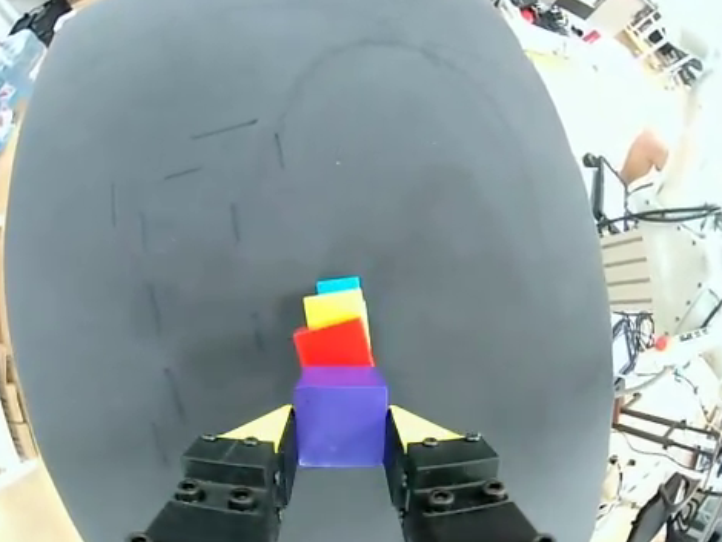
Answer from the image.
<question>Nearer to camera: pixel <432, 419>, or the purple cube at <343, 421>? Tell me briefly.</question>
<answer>That would be the purple cube at <343, 421>.</answer>
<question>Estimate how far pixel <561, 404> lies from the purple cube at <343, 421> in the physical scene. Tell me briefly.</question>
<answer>Around 30.6 cm, point to point.</answer>
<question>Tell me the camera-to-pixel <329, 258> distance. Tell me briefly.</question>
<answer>Its depth is about 25.4 cm.</answer>
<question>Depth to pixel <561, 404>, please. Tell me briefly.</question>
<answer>It's 27.6 cm away.</answer>
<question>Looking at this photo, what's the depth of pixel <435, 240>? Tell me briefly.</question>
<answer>Pixel <435, 240> sits about 27.0 cm away.</answer>
